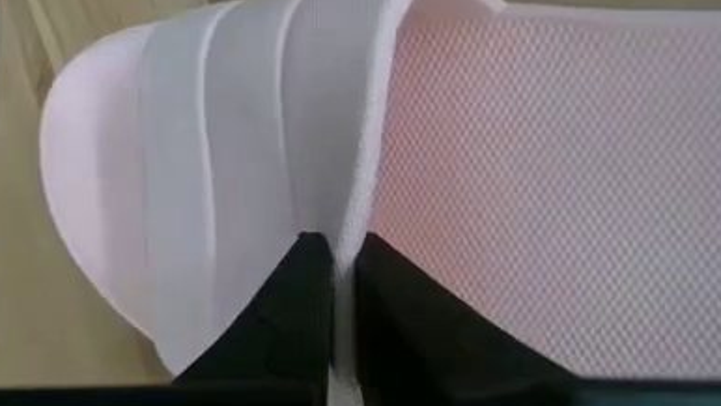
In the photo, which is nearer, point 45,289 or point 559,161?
point 559,161

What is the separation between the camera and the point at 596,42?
13.2 cm

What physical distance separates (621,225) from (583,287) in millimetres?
14

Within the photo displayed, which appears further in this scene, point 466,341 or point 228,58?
point 228,58

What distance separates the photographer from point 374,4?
0.11 meters

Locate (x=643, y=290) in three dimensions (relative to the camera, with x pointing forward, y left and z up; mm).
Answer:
(123, -53, -16)

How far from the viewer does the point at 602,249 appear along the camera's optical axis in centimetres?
12.5

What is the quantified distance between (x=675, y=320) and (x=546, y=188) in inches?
1.30

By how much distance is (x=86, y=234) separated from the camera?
0.524 feet

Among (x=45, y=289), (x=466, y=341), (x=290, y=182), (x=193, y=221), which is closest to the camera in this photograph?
(x=466, y=341)

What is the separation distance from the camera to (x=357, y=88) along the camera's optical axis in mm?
106

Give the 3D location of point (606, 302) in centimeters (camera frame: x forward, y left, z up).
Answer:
(12.5, -4.7, -1.9)

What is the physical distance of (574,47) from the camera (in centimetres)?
13.2

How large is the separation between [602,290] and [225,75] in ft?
0.29

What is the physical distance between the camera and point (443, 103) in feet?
0.44

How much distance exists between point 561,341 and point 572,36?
0.06 meters

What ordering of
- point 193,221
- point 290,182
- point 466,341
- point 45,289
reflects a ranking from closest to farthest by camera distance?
point 466,341 < point 290,182 < point 193,221 < point 45,289

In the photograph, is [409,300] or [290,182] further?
[290,182]

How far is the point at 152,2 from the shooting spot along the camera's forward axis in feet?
0.79

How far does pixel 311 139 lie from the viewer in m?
0.11

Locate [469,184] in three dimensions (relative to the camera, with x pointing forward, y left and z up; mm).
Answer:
(131, -22, 4)

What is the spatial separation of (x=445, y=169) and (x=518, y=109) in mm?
20

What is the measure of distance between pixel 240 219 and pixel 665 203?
85 mm
